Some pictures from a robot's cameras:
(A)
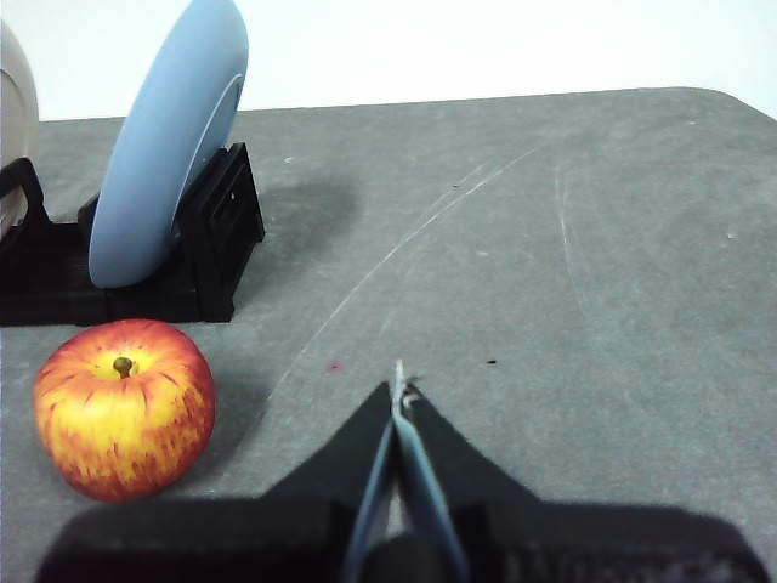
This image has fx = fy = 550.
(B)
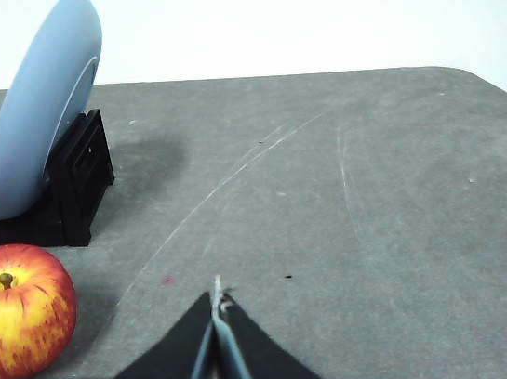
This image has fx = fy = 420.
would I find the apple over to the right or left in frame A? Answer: left
